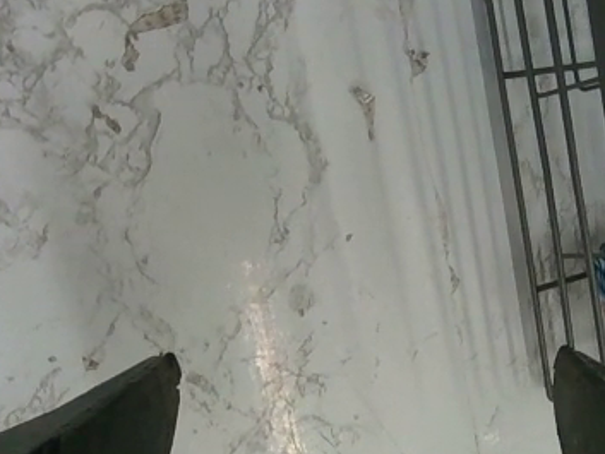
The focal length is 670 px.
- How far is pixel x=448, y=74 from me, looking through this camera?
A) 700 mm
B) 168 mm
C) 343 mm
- C
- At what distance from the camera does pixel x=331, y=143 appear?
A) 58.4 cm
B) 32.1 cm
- B
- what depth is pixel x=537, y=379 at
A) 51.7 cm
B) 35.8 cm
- B
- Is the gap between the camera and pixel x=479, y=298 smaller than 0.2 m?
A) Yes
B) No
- B
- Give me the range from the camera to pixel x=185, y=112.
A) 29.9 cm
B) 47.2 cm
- A
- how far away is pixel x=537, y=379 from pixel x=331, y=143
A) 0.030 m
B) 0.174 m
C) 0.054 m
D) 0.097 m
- B
